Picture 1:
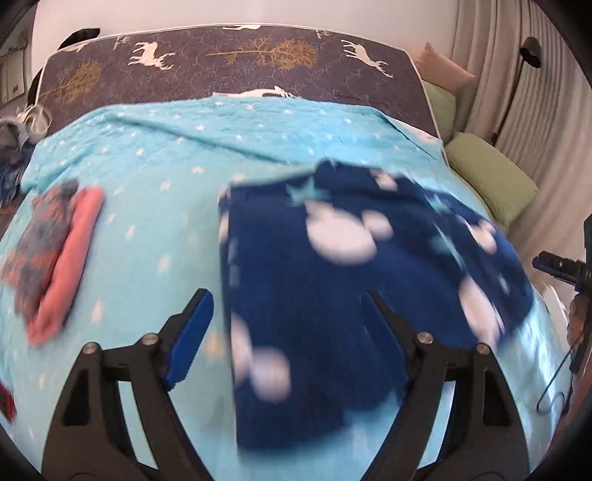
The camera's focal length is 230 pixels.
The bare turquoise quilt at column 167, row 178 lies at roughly 35 centimetres from the camera.
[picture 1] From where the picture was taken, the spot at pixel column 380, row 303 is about 9 centimetres away.
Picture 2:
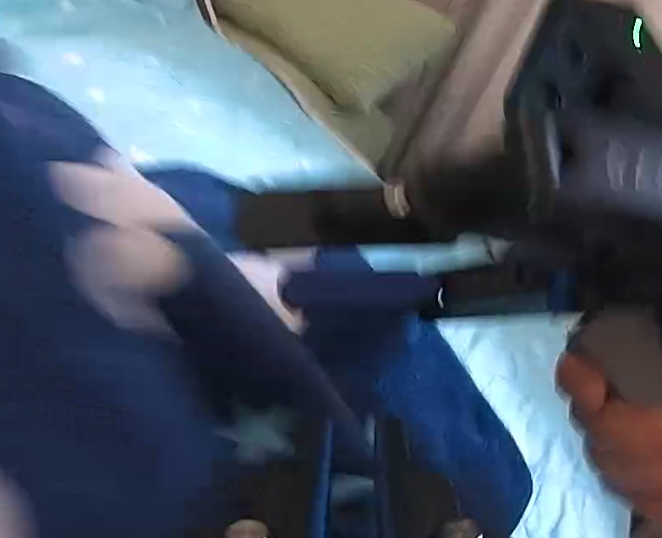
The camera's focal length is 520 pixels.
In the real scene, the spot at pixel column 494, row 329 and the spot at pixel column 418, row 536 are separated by 38 centimetres, point to point.
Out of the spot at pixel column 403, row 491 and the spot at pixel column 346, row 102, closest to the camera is the spot at pixel column 403, row 491.
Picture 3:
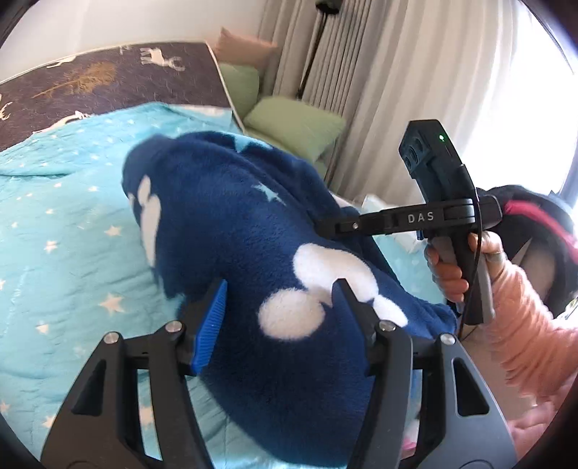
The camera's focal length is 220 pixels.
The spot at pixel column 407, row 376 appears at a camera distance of 5 centimetres.
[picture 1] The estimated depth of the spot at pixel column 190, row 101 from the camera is 54 centimetres.
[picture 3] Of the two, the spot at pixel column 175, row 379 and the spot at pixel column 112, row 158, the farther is the spot at pixel column 112, row 158.
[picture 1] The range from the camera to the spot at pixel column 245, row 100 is 56 centimetres.
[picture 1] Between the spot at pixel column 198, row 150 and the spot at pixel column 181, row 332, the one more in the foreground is the spot at pixel column 181, row 332.
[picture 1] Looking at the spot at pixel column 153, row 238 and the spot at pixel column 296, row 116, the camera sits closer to the spot at pixel column 153, row 238.
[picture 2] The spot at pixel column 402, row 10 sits 97 centimetres from the camera.
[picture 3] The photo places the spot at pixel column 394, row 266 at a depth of 41 centimetres.
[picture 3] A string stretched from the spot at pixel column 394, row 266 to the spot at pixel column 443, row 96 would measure 88 centimetres.
